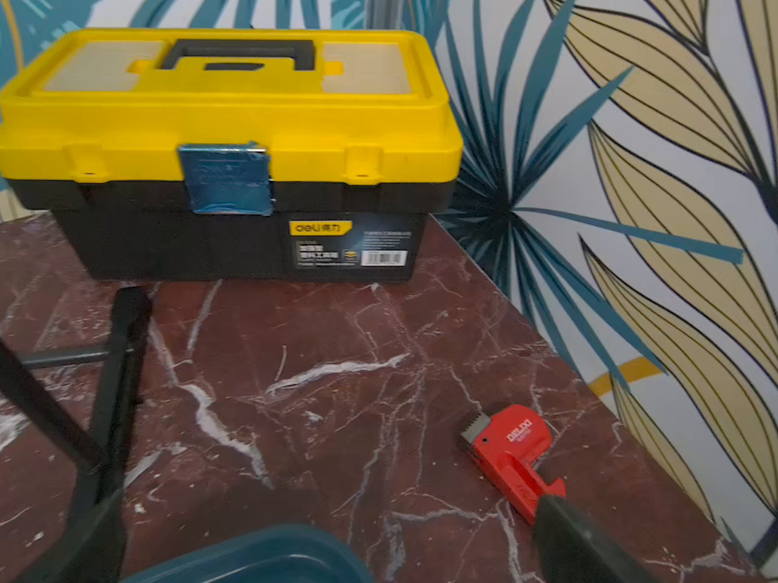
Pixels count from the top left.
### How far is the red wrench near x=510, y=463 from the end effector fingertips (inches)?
That's about 10.0 inches.

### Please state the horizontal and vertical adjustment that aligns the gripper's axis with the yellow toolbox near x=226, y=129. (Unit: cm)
Move the gripper 7.8 centimetres left and 4.5 centimetres up.

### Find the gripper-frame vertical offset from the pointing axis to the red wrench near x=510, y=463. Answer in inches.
In gripper coordinates, the vertical correction needed to align with the red wrench near x=510, y=463 is 6.1 inches down.

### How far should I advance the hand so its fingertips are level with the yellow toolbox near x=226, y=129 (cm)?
The yellow toolbox near x=226, y=129 is 25.7 centimetres ahead.

